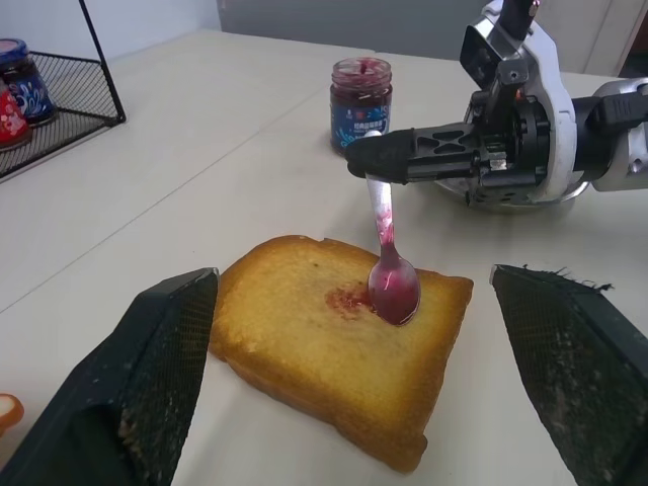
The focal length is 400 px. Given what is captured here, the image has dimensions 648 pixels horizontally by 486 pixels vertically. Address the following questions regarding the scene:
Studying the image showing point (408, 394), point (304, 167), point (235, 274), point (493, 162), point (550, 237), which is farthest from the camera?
point (304, 167)

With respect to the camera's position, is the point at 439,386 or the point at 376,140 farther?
the point at 376,140

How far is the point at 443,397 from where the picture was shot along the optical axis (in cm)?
20.3

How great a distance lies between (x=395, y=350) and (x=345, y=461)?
2.15 inches

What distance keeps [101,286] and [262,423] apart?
15.1 centimetres

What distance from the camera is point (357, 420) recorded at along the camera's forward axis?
0.563 feet

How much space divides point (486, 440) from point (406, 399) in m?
0.045

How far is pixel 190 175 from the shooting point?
373 mm

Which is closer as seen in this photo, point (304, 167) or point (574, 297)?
point (574, 297)

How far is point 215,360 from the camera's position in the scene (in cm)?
22.1

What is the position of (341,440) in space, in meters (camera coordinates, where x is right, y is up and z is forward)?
(0.008, -0.091, 0.187)

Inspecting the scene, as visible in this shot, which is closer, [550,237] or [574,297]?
[574,297]

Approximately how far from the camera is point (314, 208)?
0.328 m

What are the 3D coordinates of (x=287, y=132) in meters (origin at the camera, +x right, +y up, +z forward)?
(-0.041, 0.124, 0.439)

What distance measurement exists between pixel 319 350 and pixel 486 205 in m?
0.193

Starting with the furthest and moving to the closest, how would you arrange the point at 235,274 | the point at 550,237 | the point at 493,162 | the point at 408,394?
the point at 550,237 → the point at 235,274 → the point at 493,162 → the point at 408,394

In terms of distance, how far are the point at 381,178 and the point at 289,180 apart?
5.87 inches

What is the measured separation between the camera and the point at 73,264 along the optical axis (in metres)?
0.283

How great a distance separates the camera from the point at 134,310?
2.81 inches

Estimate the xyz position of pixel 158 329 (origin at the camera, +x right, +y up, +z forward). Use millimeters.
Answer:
(-28, -14, 67)

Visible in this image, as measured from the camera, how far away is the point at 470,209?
12.60 inches

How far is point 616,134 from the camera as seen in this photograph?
0.662 ft

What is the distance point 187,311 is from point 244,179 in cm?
29.9
